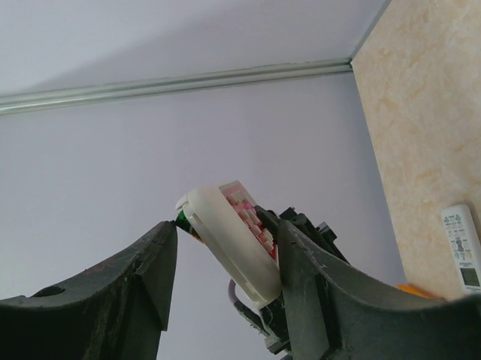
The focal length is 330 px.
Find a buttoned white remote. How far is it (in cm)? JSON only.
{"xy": [467, 253], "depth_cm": 46.4}
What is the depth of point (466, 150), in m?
0.467
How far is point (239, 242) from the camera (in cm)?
12.1
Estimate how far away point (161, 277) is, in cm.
11.1
